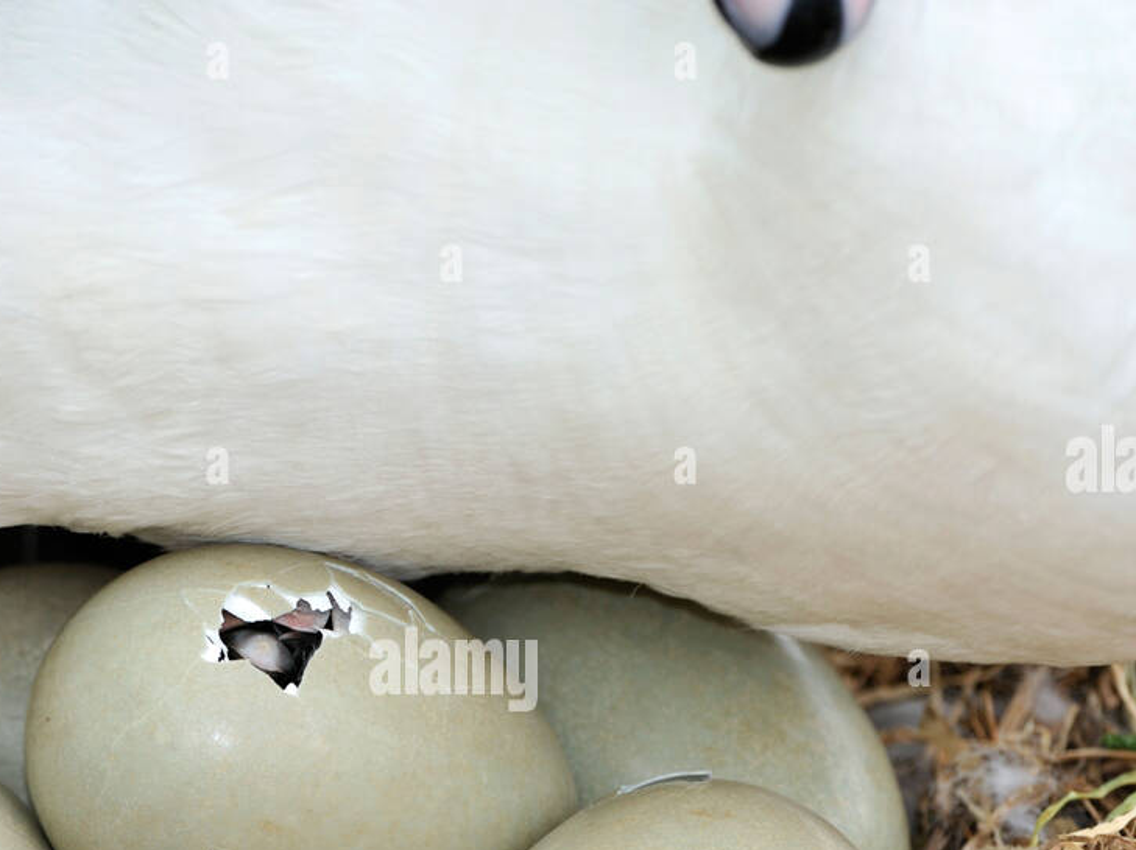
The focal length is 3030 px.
depth of the cracked egg @ [279, 751]:
56.3 cm
the cracked egg @ [279, 751] to point [365, 273] straight line:
9.0 cm
point [354, 502] vs point [957, 105] farther:
Point [354, 502]
range to point [365, 273]:
54.3 cm
dist point [957, 105] to point [851, 164]:
2.0 cm
point [851, 164] distance from lens:
50.6 cm
